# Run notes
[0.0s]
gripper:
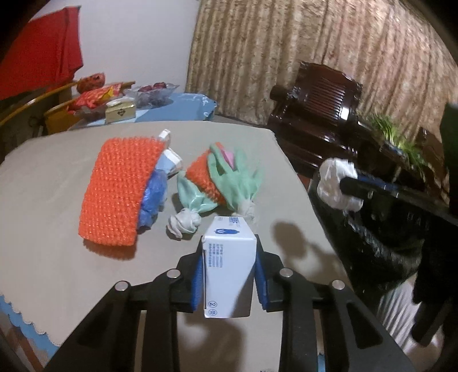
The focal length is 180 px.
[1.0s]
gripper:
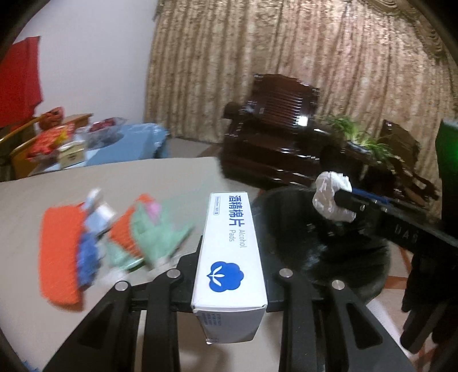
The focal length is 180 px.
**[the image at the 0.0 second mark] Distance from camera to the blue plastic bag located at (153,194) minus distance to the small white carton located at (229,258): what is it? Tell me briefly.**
About 4.5 inches further away.

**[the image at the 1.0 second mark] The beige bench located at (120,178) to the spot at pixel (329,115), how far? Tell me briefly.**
77.6 inches or so.

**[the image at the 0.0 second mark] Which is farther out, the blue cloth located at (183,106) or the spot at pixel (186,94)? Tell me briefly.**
Probably the spot at pixel (186,94).

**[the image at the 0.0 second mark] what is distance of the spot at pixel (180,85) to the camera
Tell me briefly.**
It's 84.1 inches away.

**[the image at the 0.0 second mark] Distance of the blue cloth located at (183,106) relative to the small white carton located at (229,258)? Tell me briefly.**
I get 30.7 inches.

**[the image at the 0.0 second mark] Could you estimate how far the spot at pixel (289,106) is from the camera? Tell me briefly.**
It's 49.6 inches away.

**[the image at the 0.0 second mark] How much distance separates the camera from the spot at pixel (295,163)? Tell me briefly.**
Approximately 54.5 inches.

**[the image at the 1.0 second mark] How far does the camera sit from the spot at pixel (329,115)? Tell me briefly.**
Somewhere near 61.1 inches.

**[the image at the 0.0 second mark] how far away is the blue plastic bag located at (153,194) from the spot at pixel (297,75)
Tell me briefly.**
It comes to 80.9 inches.

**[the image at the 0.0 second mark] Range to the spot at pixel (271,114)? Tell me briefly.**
The camera is 49.9 inches from the spot at pixel (271,114).

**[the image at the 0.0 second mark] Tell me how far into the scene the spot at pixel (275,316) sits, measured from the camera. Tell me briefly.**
Roughly 6.1 inches.

